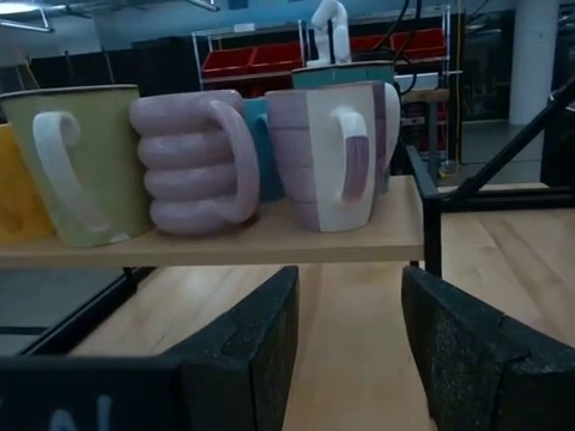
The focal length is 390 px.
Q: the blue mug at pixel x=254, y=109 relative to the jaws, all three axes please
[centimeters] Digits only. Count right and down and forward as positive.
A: (-7.3, -3.0, +26.5)
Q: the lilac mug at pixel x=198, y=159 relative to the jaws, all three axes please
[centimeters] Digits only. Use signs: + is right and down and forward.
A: (-10.0, -0.1, +17.8)
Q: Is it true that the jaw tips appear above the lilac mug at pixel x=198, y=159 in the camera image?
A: no
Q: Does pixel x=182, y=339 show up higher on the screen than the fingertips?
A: no
